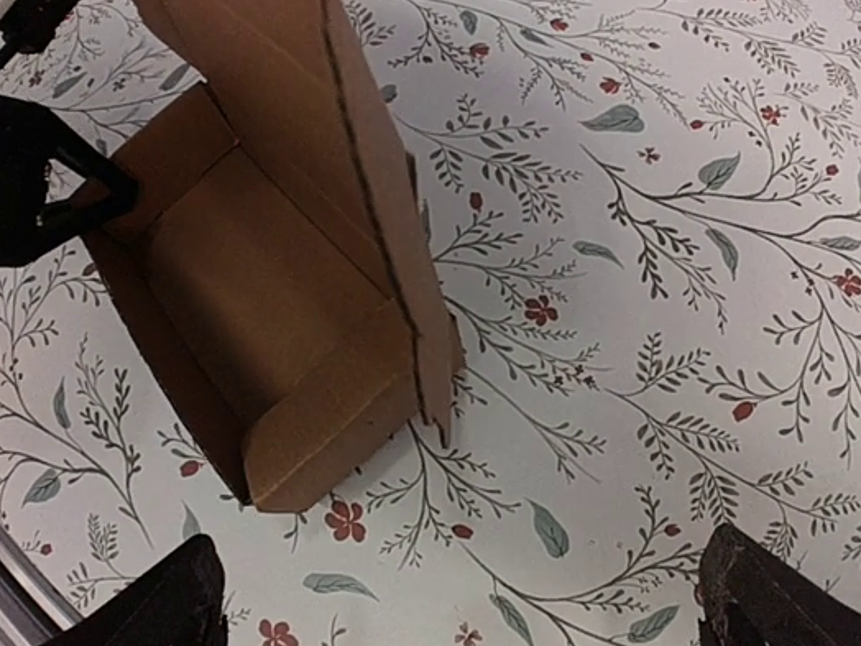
Query: Was the camera aimed too far left to have the floral table cover at <684, 110> centred?
Result: Yes.
Query: If I push the floral table cover at <684, 110> from its left side, will it move away from the centre or toward the centre of the photo?
Result: Away from the centre.
